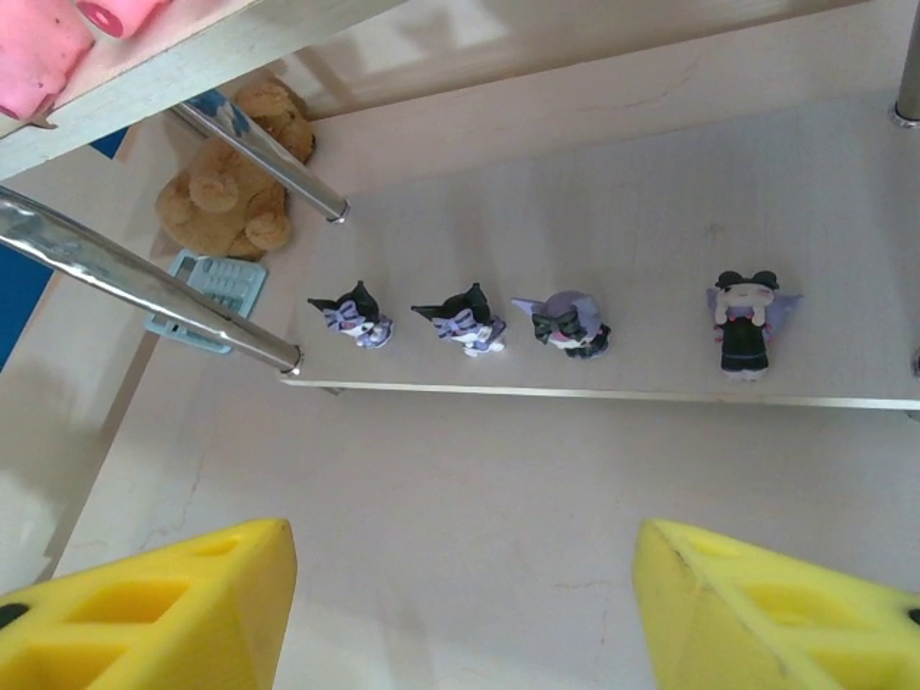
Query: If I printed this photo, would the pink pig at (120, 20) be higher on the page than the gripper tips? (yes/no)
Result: yes
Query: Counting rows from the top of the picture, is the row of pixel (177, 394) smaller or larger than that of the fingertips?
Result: smaller
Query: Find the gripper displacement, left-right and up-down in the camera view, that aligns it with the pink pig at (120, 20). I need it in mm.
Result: left: 106 millimeters and up: 84 millimeters
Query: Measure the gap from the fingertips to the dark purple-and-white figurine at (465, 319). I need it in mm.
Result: 283 millimeters
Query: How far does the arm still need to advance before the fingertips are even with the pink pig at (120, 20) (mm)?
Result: 127 millimeters
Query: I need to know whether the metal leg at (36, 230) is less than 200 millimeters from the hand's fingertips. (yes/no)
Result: no
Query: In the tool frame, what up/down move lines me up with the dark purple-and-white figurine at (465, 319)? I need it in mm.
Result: down: 80 millimeters
